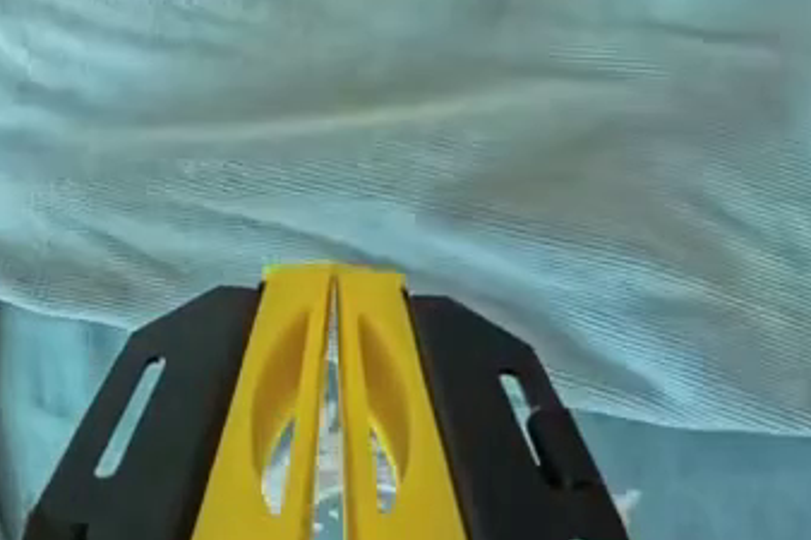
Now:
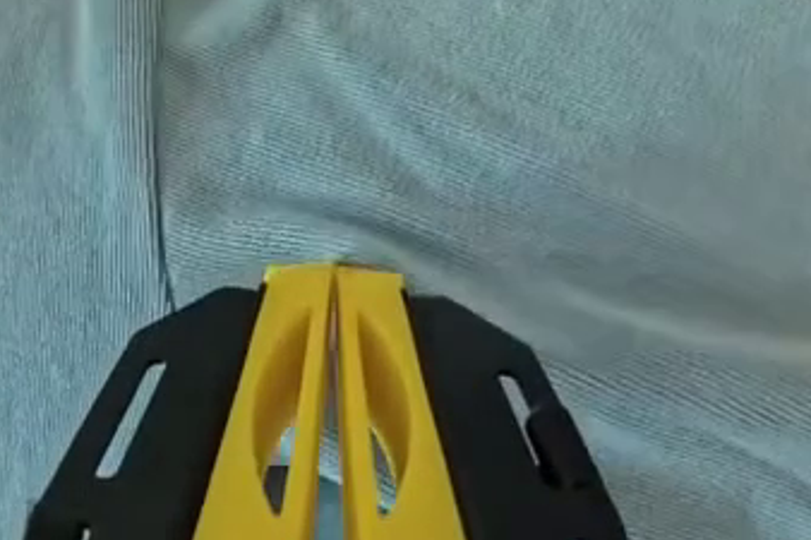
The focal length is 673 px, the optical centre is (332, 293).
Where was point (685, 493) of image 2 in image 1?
[229, 262]
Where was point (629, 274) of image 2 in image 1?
[159, 104]
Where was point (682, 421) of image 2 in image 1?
[211, 205]
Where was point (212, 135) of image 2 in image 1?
out of view
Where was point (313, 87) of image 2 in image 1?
out of view
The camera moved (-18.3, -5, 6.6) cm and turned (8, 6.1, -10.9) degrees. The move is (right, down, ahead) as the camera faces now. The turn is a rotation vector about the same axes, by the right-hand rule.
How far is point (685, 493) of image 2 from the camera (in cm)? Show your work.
Match in image 1: (229, 262)
Lens distortion: too large to triangulate
Estimated depth ~ 19.4 cm
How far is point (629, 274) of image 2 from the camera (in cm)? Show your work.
Match in image 1: (159, 104)
Lens distortion: too large to triangulate
Estimated depth ~ 20.3 cm
